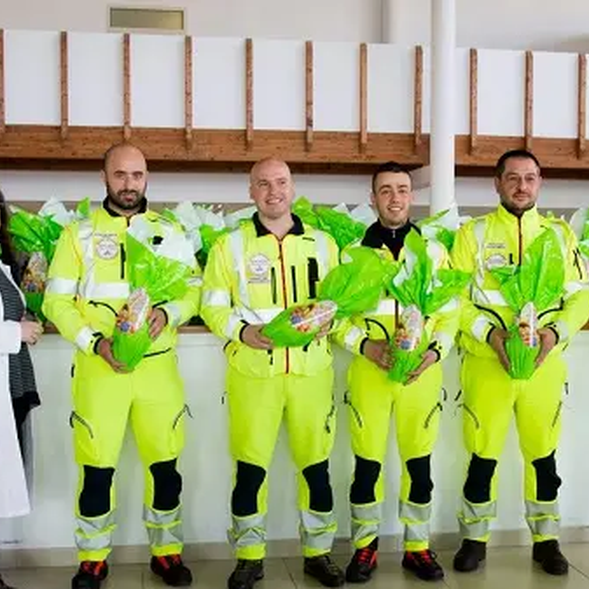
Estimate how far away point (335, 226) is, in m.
4.180
